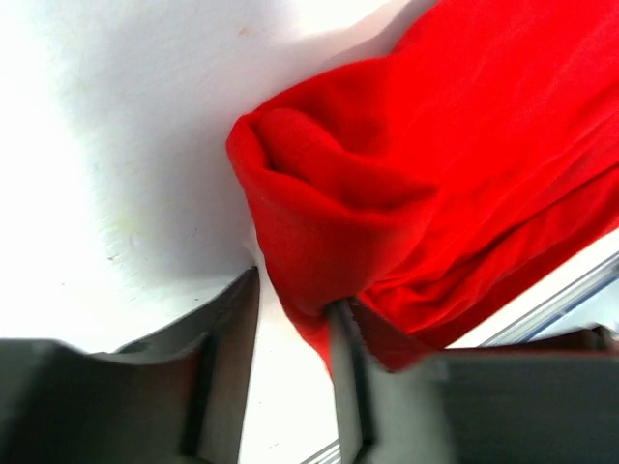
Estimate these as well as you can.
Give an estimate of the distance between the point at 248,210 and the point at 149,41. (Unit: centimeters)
5.9

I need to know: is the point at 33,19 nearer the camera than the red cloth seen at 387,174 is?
Yep.

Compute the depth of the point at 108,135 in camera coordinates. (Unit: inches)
3.7

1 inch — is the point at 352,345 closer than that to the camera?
Nope.

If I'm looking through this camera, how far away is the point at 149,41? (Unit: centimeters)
8.5

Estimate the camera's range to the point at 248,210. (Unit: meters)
0.130

